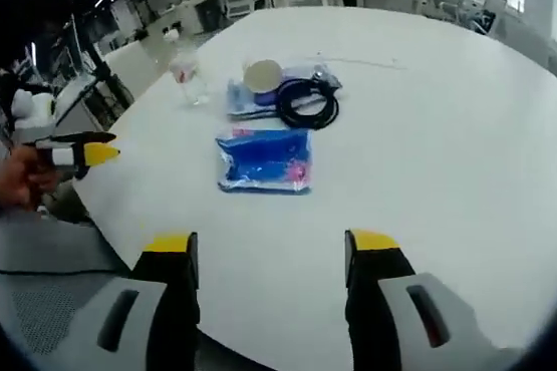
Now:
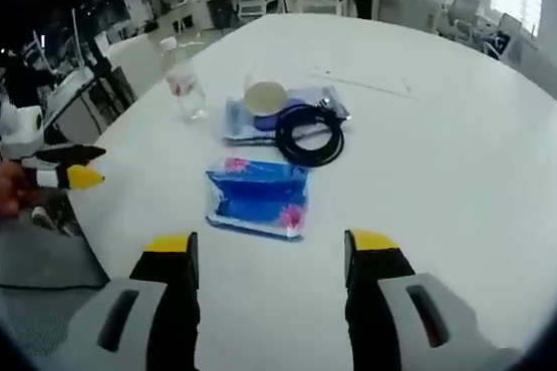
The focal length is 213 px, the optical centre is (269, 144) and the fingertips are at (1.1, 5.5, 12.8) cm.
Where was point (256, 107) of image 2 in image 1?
[255, 86]
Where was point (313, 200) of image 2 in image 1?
[316, 155]
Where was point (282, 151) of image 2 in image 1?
[283, 120]
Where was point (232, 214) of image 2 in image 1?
[241, 176]
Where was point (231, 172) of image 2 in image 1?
[239, 139]
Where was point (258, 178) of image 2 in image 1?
[264, 138]
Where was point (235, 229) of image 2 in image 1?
[245, 190]
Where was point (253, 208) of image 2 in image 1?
[260, 168]
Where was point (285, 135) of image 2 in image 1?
[284, 106]
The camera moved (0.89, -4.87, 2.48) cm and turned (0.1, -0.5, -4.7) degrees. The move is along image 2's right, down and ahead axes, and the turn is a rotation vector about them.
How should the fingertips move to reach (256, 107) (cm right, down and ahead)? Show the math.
Match in image 1: (255, 86)
Lens distortion: too large to triangulate
Depth by eye: about 36.3 cm
Right of the camera = (x - centre x) * depth / focal length = (256 - 269) * 36.3 / 213 = -2.2 cm
Down from the camera = (y - centre y) * depth / focal length = (107 - 144) * 36.3 / 213 = -6.3 cm
From the fingertips = (right, down, depth) - fingertips = (-2.2, -6.3, 36.3) - (1.1, 5.5, 12.8) = (-3.3, -11.8, 23.5) cm
Would the fingertips close on that exact spot? no
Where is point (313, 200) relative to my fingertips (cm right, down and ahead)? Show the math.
Match in image 1: (316, 155)
Lens distortion: small
Corrected for the turn = (316, 155) rotated by (-0.1, 0.5, 4.7) degrees = (317, 159)
Disparity in y = 159 - 200 = -41 px
Pixels from centre = 159 - 144 = 15 px
Depth = (focal length * move down - pixels from centre * move ahead) / disparity = (213 * (-4.87) - 15 * 2.48) / (-41) = (-1037.31 - 37.2) / (-41) = -1074.51 / (-41) = 26.2 cm
Right of the camera: about 5.7 cm
Down from the camera: about 7.2 cm
From the fingertips = (right, down, depth) - fingertips = (5.7, 7.2, 26.2) - (1.1, 5.5, 12.8) = (4.6, 1.7, 13.4) cm
Would the fingertips close on that exact spot? no
